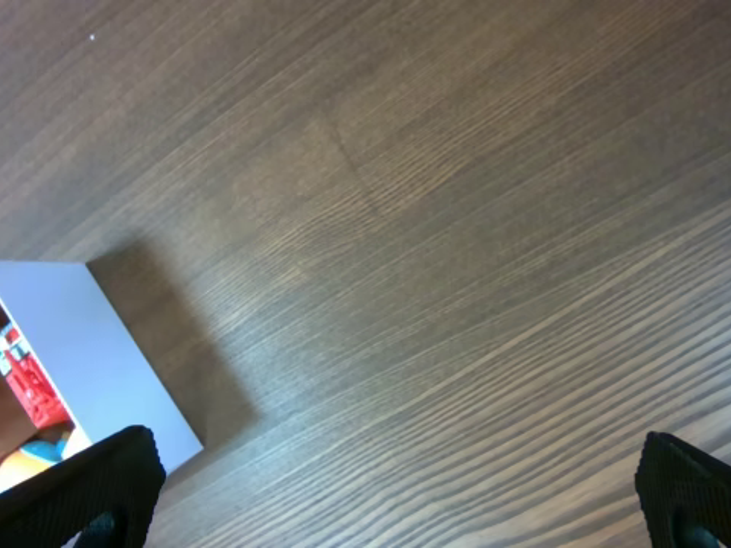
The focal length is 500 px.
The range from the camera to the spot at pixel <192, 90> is 41.1cm.
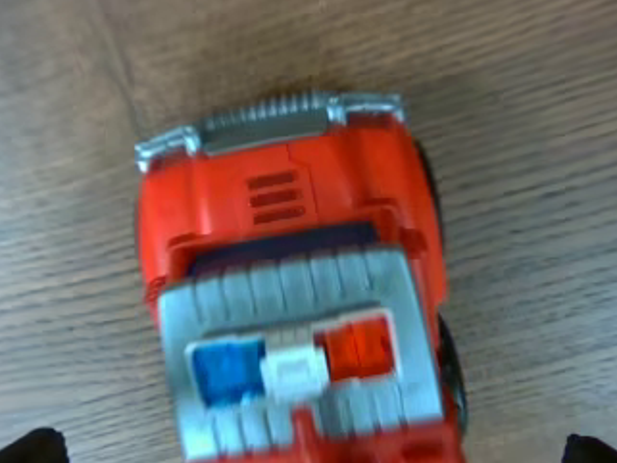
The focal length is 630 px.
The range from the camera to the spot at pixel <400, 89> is 15.1cm.
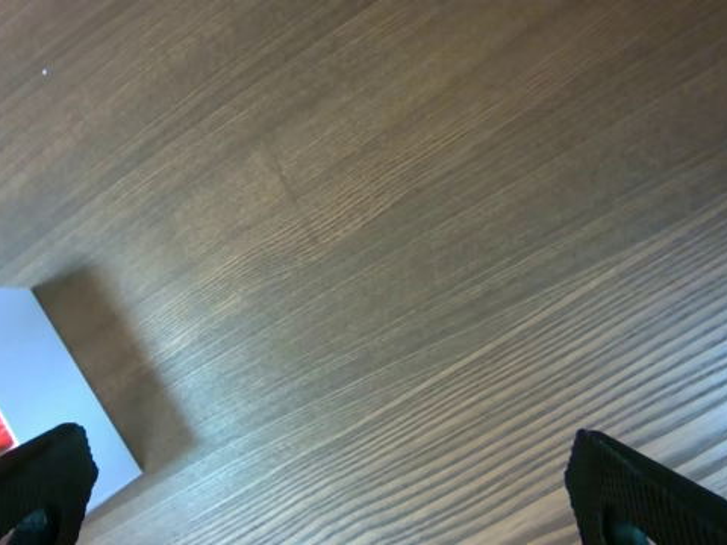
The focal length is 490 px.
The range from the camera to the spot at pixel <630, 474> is 7.8cm.
